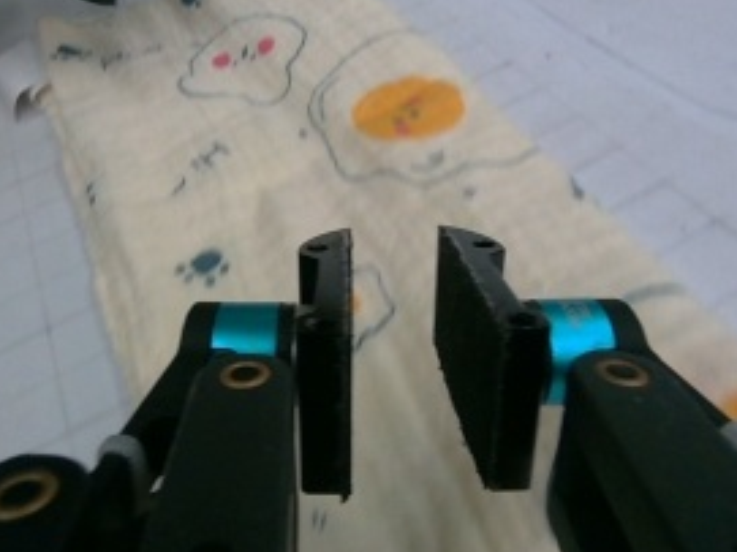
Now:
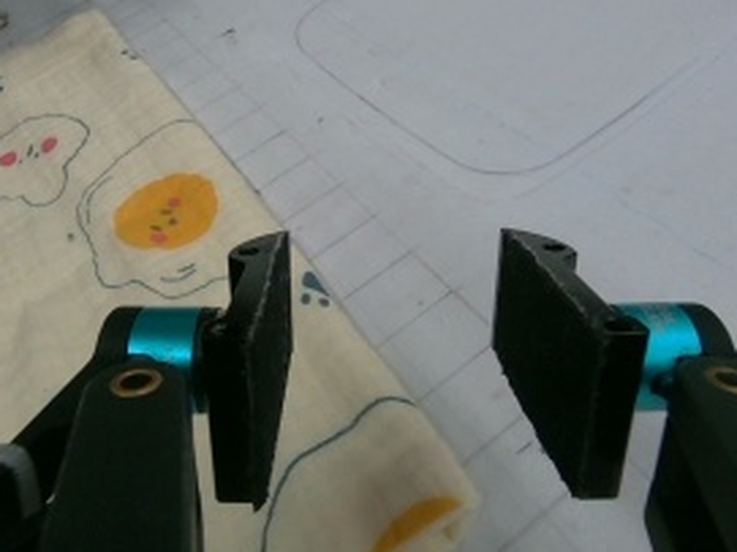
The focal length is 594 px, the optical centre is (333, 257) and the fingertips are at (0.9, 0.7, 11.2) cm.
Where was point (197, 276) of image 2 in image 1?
[448, 162]
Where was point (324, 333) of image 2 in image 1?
[596, 225]
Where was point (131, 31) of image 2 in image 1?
out of view
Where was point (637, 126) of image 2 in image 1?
out of view
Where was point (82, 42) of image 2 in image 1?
out of view
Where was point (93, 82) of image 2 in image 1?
out of view
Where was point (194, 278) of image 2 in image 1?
[445, 164]
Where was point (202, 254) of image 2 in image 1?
[451, 143]
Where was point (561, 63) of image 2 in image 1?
out of view
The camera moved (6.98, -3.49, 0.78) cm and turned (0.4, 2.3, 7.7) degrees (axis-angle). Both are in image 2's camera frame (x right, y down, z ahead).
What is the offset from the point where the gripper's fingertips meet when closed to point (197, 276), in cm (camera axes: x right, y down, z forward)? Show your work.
Match in image 1: (448, 162)
Lens distortion: small
Without the rotation = (448, 162) rotated by (-0.4, -2.3, -7.7) degrees = (410, 154)
Shift in x = 410 - 197 = 213 px
Pixels from centre = 410 - 333 = 77 px
Depth = (focal length * move right - pixels from centre * move ahead) / shift = (594 * 6.98 - 77 * 0.78) / 213 = (4146.12 - 60.06) / 213 = 4086.06 / 213 = 19.2 cm
Right of the camera = (x - centre x) * depth / focal length = (197 - 333) * 19.2 / 594 = -4.4 cm
Down from the camera = (y - centre y) * depth / focal length = (276 - 257) * 19.2 / 594 = 0.6 cm
From the fingertips = (right, down, depth) - fingertips = (-4.4, 0.6, 19.2) - (0.9, 0.7, 11.2) = (-5.3, -0.1, 8.0) cm
If I closed now, would that point be between the fingertips? no
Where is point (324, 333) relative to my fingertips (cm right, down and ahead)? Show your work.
Match in image 1: (596, 225)
Lens distortion: small
Without the rotation = (596, 225) rotated by (-0.4, -2.3, -7.7) degrees = (562, 197)
Shift in x = 562 - 324 = 238 px
Pixels from centre = 562 - 333 = 229 px
Depth = (focal length * move right - pixels from centre * move ahead) / shift = (594 * 6.98 - 229 * 0.78) / 238 = (4146.12 - 178.62) / 238 = 3967.5 / 238 = 16.7 cm
Right of the camera = (x - centre x) * depth / focal length = (324 - 333) * 16.7 / 594 = -0.3 cm
Down from the camera = (y - centre y) * depth / focal length = (333 - 257) * 16.7 / 594 = 2.1 cm
From the fingertips = (right, down, depth) - fingertips = (-0.3, 2.1, 16.7) - (0.9, 0.7, 11.2) = (-1.2, 1.4, 5.5) cm
If I closed now, would that point be between the fingertips? no
